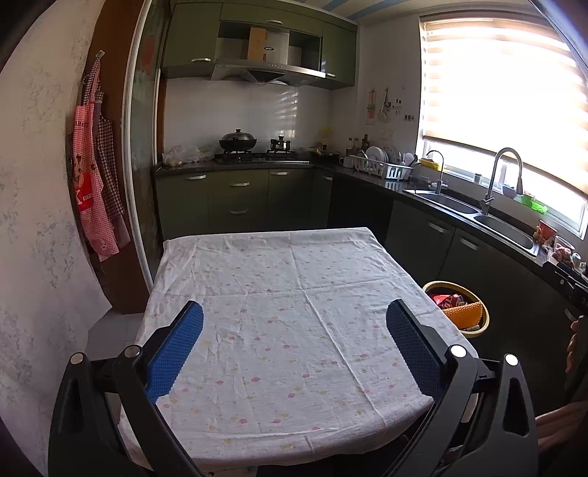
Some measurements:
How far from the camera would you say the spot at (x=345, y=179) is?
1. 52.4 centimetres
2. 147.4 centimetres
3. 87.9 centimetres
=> 2.
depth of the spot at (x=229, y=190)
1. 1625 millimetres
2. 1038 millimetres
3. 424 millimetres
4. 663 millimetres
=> 1.
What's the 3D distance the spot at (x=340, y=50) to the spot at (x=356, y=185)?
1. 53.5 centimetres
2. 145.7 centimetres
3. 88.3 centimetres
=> 2.
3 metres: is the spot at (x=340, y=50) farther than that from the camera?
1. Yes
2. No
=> 2.
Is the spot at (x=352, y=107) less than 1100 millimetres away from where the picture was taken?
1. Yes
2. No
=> 2.
